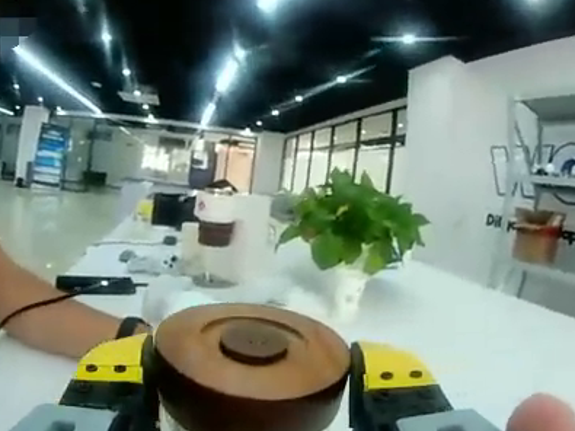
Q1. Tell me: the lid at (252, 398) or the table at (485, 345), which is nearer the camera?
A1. the lid

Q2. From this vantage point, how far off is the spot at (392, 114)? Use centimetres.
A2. approx. 441.9 centimetres

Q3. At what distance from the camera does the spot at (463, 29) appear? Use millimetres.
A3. approx. 2356 millimetres

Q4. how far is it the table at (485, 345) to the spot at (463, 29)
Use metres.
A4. approx. 3.183 metres

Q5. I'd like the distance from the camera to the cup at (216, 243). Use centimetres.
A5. approx. 60.7 centimetres

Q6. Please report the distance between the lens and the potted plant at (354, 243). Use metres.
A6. approx. 0.685 metres

